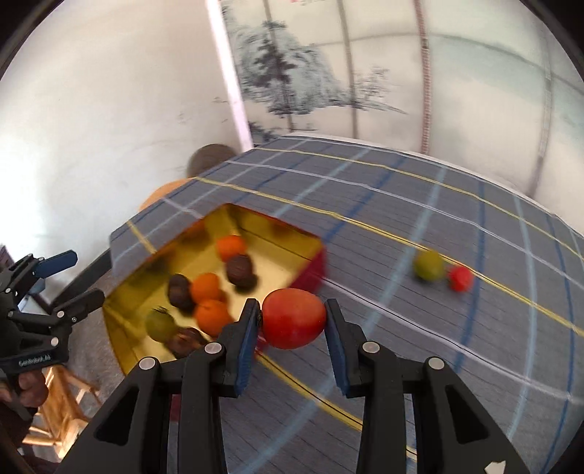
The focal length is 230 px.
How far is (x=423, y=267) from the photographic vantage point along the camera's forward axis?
0.209 meters

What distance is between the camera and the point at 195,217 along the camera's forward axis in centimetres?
39.7

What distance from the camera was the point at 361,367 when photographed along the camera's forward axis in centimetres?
6.7

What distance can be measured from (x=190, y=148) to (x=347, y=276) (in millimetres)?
1714

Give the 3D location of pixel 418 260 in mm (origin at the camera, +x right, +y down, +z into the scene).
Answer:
(138, 14, 215)

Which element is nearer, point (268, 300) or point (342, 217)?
point (268, 300)

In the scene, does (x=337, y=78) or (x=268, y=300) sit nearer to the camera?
(x=268, y=300)

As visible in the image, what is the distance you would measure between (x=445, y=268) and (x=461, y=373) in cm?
13.2

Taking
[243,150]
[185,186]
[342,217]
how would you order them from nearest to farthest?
[342,217], [185,186], [243,150]

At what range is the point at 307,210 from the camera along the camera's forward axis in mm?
353

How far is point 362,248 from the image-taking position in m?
0.276

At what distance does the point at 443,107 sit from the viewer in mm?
560

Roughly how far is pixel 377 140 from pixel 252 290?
3.415 ft

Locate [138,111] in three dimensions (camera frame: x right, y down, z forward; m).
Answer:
(-1.045, -0.935, 1.067)

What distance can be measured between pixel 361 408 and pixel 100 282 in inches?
73.58

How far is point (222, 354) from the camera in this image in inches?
2.76

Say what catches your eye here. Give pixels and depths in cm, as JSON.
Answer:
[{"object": "small red fruit", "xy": [461, 278], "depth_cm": 18.9}, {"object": "red tomato", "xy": [294, 318], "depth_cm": 9.9}, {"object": "green fruit", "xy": [428, 265], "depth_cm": 20.6}, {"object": "gold tin tray", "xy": [310, 272], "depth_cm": 21.4}]

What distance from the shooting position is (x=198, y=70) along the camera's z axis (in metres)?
1.207
